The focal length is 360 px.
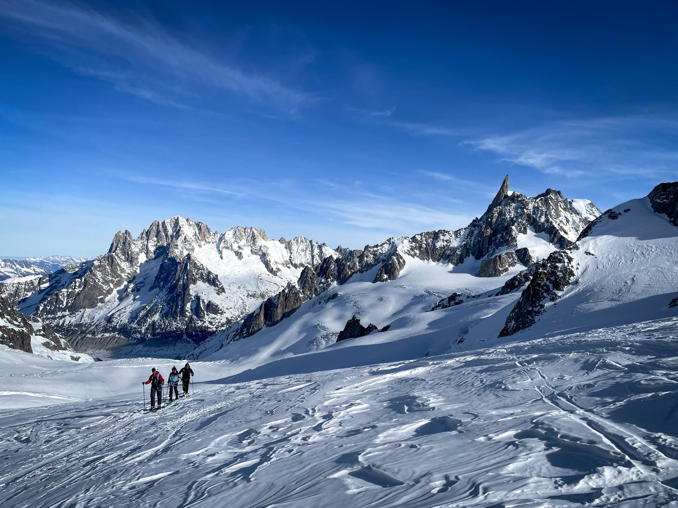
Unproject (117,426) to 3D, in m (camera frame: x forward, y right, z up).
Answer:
(14.20, -8.79, -6.83)

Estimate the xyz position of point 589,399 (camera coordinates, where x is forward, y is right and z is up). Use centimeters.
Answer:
(802, 560, -326)

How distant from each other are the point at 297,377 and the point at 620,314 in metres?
23.9

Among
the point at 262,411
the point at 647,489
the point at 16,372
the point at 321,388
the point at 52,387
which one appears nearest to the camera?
the point at 647,489

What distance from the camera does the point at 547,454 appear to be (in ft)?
18.5

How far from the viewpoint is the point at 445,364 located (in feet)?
56.3

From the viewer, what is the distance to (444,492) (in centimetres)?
493

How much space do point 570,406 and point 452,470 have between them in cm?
390

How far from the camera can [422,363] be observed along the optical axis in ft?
62.9

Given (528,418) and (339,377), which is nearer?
(528,418)

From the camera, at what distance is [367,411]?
405 inches

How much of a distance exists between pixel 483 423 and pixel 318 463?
11.7 ft

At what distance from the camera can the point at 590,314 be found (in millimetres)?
28359

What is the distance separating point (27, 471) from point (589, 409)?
1415 centimetres

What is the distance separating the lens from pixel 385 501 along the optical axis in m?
4.95

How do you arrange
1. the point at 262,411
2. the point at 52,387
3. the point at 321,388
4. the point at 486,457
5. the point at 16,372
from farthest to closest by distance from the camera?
the point at 16,372 > the point at 52,387 > the point at 321,388 > the point at 262,411 > the point at 486,457

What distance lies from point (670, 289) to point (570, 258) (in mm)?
11387

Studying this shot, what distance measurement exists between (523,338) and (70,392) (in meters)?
40.6

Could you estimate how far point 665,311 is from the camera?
22.8 meters

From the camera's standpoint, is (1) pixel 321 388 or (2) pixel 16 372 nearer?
(1) pixel 321 388

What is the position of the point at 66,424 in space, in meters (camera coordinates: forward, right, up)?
(15.48, -11.77, -7.39)

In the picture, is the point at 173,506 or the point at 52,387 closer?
the point at 173,506

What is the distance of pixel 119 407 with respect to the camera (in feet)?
62.6
